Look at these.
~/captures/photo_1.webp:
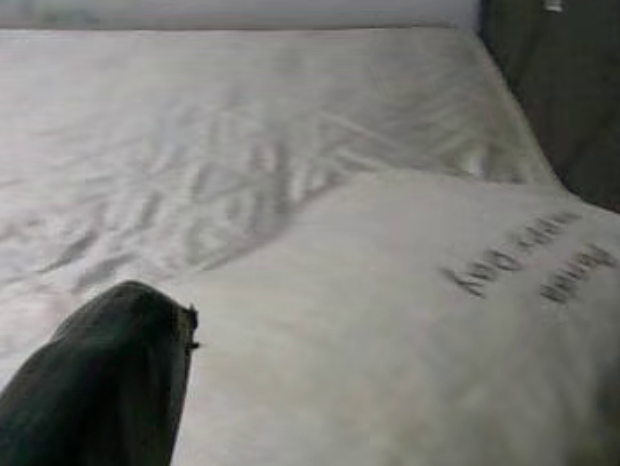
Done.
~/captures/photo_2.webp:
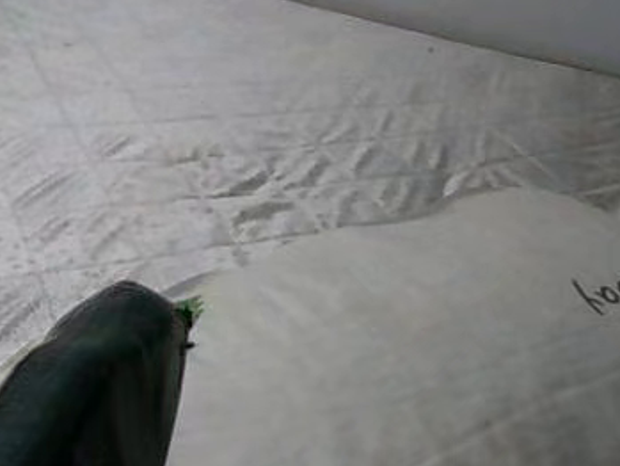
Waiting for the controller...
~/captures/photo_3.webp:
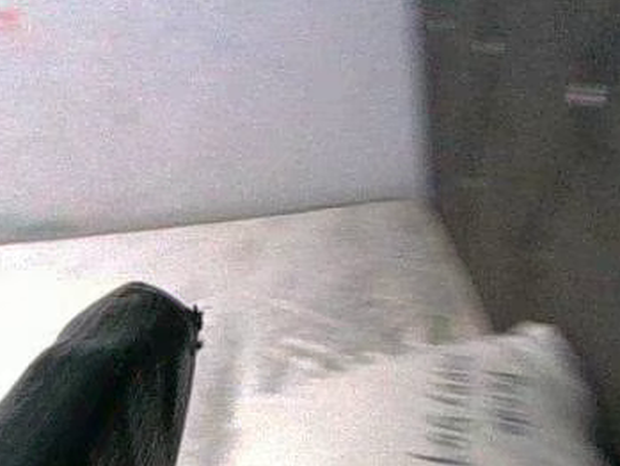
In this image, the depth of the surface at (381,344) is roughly 905mm.
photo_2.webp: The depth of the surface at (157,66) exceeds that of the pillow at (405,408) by 725mm.
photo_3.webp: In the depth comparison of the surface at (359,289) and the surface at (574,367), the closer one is the surface at (574,367).
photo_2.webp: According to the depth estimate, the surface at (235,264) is 733mm from the camera.
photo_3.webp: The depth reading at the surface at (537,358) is 568mm.
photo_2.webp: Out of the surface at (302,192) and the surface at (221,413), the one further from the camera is the surface at (302,192).
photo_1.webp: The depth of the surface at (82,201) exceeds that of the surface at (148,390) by 779mm.
